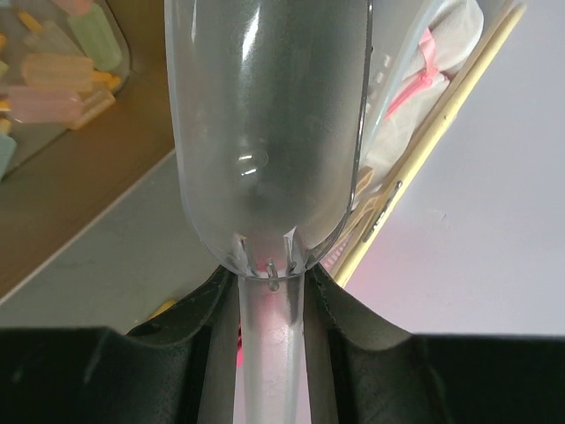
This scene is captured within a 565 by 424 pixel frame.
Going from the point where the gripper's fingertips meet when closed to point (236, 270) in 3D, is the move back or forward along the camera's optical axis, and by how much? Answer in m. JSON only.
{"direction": "back", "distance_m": 0.027}

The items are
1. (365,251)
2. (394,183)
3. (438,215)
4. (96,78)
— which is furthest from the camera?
(438,215)

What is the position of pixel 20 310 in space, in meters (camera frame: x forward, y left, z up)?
(0.217, 0.166, -0.061)

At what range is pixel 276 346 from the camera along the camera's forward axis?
0.416 feet

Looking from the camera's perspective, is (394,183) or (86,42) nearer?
(86,42)

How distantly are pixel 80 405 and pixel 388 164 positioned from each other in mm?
304

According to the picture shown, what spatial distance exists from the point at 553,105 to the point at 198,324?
0.445m

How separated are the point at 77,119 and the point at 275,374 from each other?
0.149 meters

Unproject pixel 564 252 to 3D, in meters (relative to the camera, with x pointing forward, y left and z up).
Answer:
(0.411, -0.340, -0.045)

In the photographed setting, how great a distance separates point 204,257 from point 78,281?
14.4 centimetres

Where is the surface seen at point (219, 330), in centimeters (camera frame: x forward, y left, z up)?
(8.4, 1.5, -2.8)

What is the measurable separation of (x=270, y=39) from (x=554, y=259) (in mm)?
464

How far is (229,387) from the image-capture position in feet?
0.332

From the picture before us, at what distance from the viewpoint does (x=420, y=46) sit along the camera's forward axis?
0.802 ft

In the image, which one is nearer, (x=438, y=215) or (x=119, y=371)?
(x=119, y=371)

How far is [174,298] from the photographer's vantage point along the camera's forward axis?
0.371m

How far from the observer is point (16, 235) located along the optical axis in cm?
14.6

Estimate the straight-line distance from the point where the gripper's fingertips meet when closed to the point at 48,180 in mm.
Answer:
110

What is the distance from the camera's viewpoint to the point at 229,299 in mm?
100

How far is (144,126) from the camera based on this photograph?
0.166m

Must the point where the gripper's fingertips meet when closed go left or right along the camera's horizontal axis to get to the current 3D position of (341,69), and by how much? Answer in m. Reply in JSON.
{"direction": "right", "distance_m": 0.028}

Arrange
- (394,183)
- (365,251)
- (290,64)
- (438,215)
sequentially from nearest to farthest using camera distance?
(290,64) < (394,183) < (365,251) < (438,215)

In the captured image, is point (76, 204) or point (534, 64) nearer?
point (76, 204)

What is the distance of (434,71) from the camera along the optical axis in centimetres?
27.7

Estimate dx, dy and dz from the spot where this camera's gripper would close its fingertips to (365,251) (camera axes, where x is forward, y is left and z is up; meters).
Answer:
(0.201, -0.087, -0.017)

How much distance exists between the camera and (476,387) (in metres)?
0.031

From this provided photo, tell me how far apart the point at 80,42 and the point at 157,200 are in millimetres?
128
